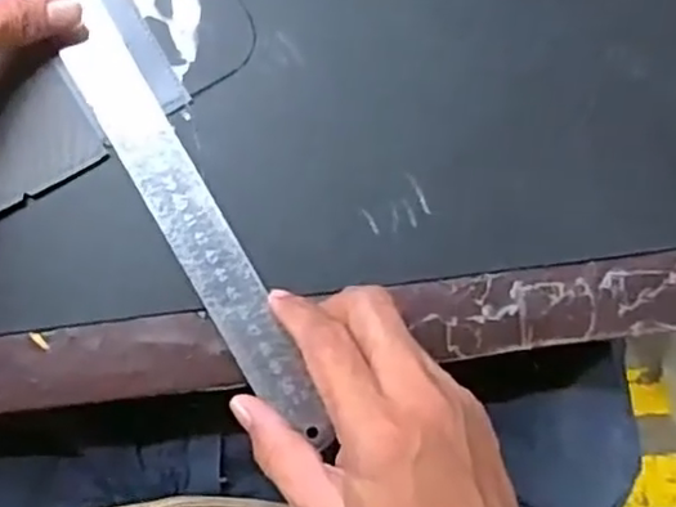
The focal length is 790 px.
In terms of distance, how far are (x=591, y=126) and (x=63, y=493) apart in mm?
337

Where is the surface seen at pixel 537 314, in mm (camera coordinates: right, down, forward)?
(96, 29, 401)

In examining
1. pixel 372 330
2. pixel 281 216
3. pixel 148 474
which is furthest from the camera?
pixel 148 474

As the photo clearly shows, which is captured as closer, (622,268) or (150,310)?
(150,310)

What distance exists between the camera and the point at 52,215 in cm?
35.7

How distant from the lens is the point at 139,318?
368 mm

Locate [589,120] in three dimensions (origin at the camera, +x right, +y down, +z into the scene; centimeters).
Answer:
(12.2, -6.6, 40.3)

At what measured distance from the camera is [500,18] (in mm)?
395

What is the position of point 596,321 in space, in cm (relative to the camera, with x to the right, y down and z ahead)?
(12.5, 3.2, 40.6)

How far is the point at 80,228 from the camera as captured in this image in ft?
1.184

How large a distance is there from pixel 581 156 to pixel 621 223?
0.038 metres

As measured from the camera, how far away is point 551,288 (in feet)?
1.319

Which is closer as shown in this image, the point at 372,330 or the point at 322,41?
the point at 372,330

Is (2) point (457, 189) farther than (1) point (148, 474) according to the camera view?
No

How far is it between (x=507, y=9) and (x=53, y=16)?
219 millimetres

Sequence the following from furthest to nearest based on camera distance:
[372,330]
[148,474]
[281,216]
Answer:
[148,474] > [281,216] > [372,330]

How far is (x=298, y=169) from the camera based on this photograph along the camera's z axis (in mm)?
379

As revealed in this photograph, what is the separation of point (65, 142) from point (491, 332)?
0.224 meters

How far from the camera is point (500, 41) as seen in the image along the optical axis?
1.298 feet

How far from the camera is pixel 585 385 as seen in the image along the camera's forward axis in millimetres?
469

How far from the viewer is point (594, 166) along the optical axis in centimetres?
40.3

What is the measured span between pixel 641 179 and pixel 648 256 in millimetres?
38

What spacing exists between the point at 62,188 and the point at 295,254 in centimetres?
11.4
